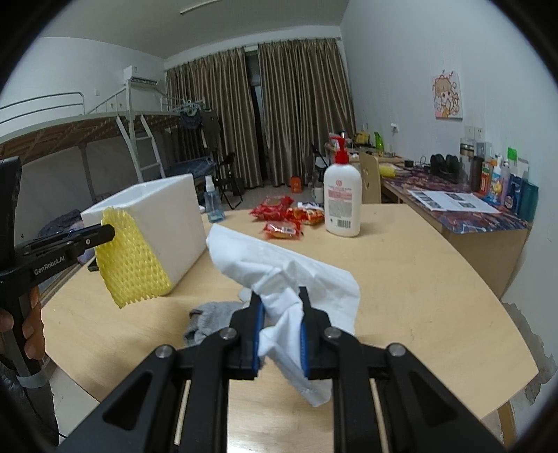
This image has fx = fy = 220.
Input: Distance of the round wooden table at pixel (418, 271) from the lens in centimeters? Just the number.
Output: 29.6
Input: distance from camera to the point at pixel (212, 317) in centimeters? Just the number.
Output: 23.4
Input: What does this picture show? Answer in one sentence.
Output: A black gripper holds a crumpled white cloth or tissue over a light wooden table, with a white pump bottle, shiny red packets and a white box on it.
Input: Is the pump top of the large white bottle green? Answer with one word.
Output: No
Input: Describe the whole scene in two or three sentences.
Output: In a room with a loft bed and dark curtains, a light wooden table holds a white box, a clear bottle, shiny red packets, a white pump bottle and a crumpled grey cloth. A black gripper in the foreground holds something white and crumpled, while another black device at the left, with a hand beside it, is next to a yellow cloth. A counter on the right is crowded with bottles and other items.
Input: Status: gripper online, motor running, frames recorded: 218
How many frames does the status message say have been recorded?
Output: 218 frames
